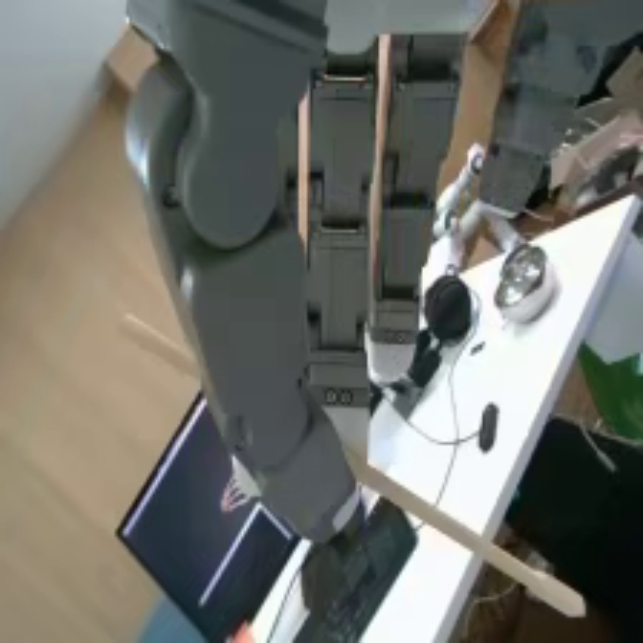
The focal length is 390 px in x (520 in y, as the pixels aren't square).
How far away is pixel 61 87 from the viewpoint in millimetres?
2091

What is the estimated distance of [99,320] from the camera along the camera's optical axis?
7.867ft

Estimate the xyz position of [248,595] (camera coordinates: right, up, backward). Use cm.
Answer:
(-16.4, -44.1, -83.0)

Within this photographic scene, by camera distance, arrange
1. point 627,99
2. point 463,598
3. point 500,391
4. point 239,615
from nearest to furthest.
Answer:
point 463,598 < point 500,391 < point 239,615 < point 627,99

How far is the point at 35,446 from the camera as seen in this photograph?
90.79 inches

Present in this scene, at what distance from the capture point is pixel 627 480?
689 mm

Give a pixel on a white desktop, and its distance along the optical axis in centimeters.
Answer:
(552,337), 61.1 centimeters

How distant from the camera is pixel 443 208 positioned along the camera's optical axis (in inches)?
98.34

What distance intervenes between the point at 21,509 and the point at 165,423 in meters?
0.866

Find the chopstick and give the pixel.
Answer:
[460,526]

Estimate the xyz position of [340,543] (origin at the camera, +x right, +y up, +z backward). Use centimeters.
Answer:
(3.1, -35.7, -82.9)

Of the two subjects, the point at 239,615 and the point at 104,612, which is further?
the point at 104,612

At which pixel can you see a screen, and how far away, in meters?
(202,503), 0.845 meters

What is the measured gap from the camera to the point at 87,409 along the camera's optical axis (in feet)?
7.746

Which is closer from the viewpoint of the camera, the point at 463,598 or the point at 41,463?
the point at 463,598

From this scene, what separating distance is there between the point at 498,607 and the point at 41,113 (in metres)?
2.719

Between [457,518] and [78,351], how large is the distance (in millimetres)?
2466

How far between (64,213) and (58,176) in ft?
0.582

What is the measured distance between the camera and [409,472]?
76.9cm

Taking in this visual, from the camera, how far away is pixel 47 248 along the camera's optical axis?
2.366m
